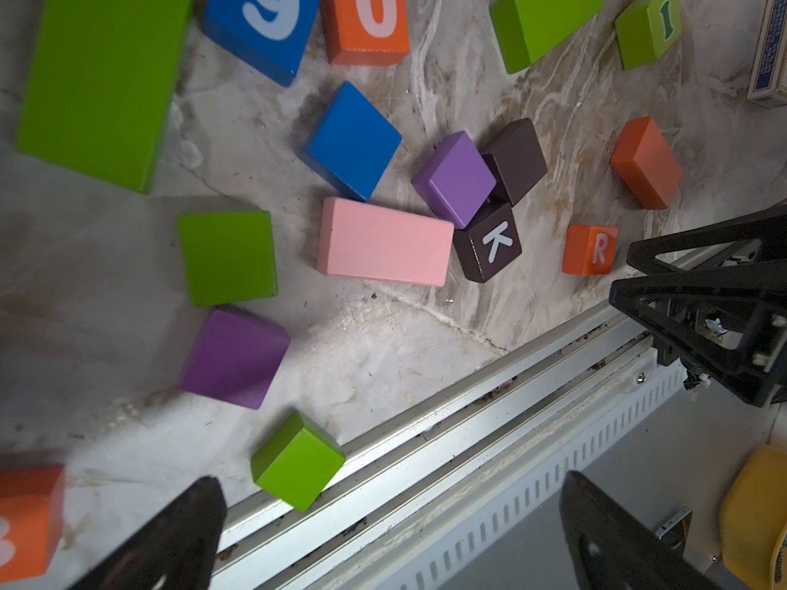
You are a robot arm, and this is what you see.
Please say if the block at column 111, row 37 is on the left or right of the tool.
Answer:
Left.
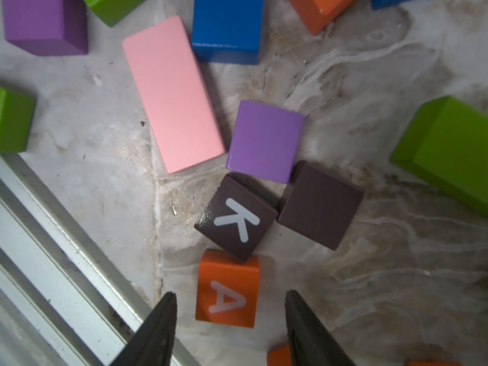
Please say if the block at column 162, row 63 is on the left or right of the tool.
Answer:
Left.
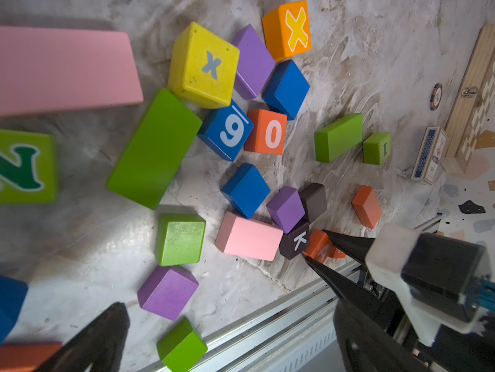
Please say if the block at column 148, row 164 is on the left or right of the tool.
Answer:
Left.
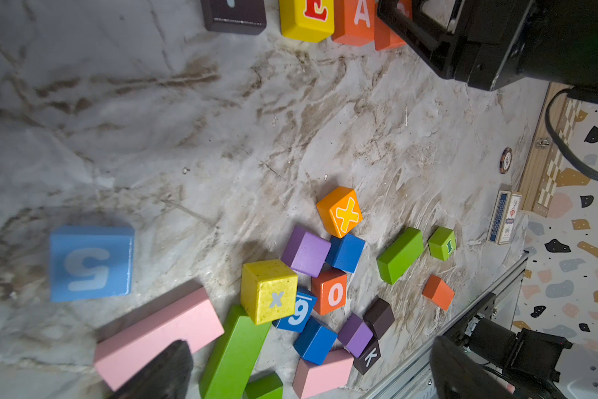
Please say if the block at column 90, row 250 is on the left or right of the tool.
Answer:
Left.
